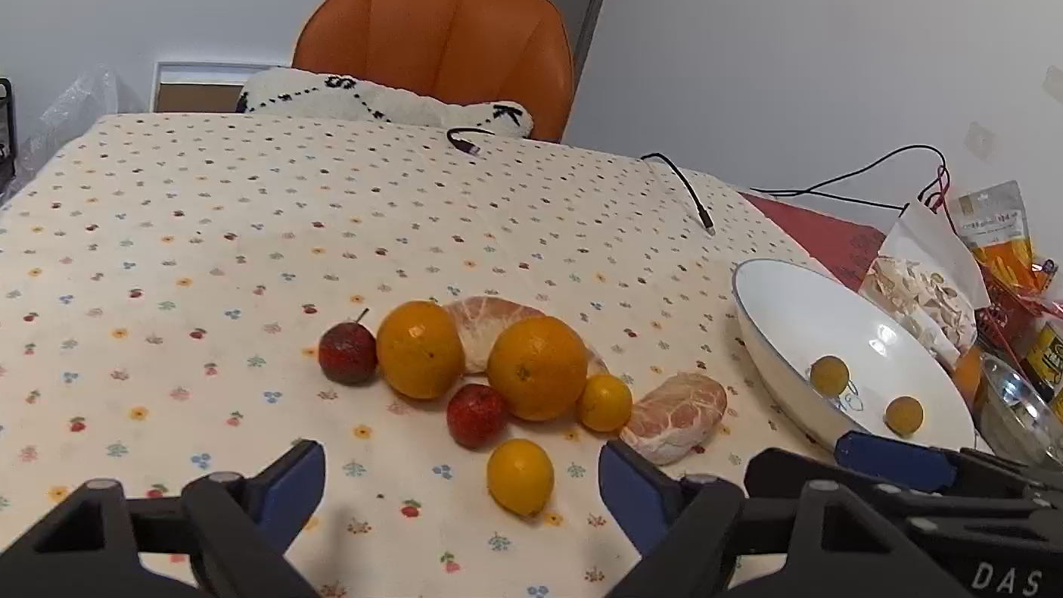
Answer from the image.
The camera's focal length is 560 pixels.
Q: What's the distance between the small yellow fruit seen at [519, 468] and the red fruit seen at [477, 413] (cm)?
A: approx. 3.0cm
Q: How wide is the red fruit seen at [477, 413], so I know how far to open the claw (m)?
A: approx. 0.022m
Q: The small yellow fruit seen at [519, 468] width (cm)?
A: approx. 2.5cm
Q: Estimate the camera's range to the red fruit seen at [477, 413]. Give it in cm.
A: approx. 21.1cm
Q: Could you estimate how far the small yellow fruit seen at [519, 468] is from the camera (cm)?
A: approx. 19.1cm
